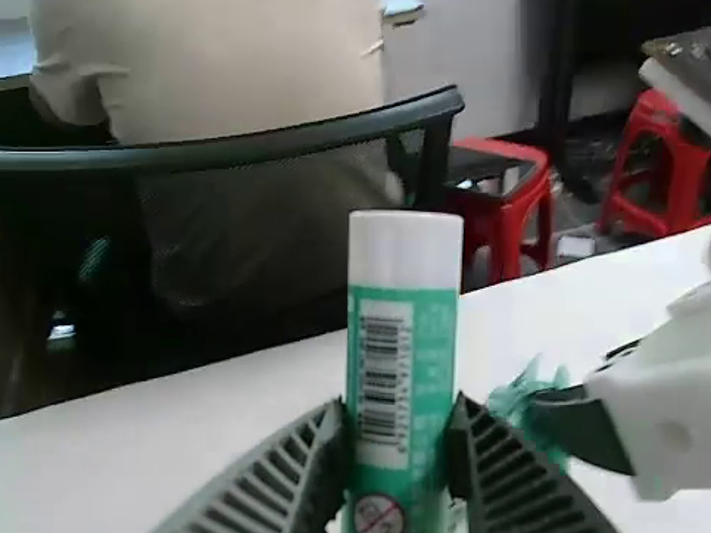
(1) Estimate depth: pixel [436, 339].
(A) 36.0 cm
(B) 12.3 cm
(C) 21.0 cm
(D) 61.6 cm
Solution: B
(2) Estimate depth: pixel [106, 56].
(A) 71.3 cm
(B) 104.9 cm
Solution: A
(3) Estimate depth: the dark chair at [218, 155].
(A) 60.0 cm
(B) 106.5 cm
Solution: A
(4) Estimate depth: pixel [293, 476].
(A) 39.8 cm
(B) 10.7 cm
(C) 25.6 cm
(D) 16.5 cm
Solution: B
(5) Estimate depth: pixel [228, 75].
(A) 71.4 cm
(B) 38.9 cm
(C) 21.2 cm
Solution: A
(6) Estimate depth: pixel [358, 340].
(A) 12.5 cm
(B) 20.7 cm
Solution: A
